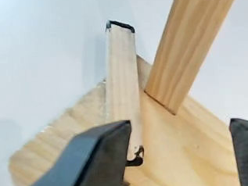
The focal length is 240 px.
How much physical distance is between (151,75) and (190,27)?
51mm

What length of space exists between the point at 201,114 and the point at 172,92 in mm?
43

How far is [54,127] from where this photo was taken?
0.546 ft

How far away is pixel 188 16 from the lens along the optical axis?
152mm

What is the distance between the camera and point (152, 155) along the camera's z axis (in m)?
0.174

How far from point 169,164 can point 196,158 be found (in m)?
0.026

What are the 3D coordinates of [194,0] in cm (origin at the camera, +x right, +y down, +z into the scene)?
(4.3, -5.7, 14.6)

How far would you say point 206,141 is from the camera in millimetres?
195

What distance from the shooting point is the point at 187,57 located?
6.56 inches

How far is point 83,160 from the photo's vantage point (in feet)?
0.230

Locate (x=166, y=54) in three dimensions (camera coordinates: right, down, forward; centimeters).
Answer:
(3.1, -2.8, 17.4)

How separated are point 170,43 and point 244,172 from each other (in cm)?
11.1

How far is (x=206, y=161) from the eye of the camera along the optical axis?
0.600ft

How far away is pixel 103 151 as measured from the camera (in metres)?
0.076

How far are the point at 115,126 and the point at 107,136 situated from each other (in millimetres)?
13

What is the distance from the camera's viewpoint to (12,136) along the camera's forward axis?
0.180 metres

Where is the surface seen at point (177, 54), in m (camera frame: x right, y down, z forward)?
(0.038, -0.027, 0.169)
